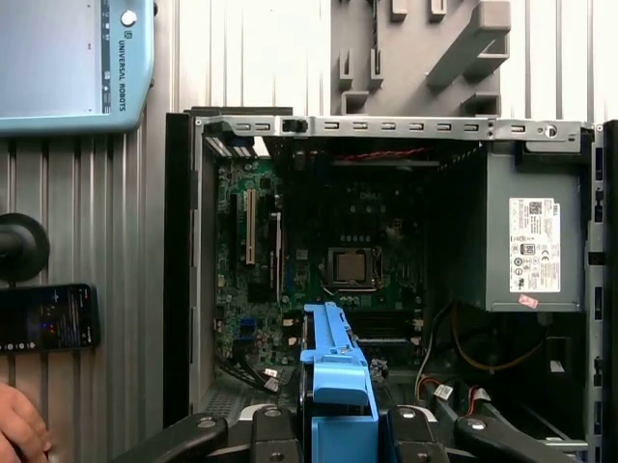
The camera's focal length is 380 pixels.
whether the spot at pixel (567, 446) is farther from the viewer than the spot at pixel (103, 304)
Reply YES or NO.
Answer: NO
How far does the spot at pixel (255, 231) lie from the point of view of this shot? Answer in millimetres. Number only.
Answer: 436
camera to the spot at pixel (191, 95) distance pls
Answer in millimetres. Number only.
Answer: 463
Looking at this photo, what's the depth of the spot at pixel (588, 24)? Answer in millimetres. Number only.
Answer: 469
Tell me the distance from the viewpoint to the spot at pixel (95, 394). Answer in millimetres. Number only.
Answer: 461
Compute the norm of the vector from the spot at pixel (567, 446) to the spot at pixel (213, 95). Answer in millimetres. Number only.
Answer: 497
